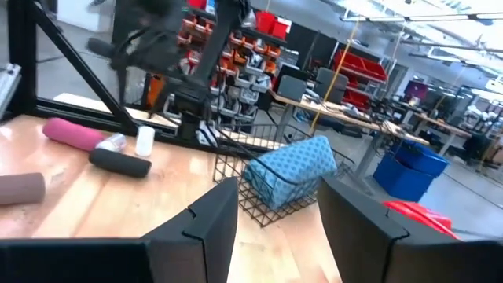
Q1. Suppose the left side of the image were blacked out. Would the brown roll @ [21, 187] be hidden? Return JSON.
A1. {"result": "yes"}

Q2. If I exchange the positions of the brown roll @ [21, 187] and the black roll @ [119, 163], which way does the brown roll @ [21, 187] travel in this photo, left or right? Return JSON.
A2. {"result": "right"}

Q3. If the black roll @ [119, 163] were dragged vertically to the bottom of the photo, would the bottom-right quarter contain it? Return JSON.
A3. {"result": "no"}

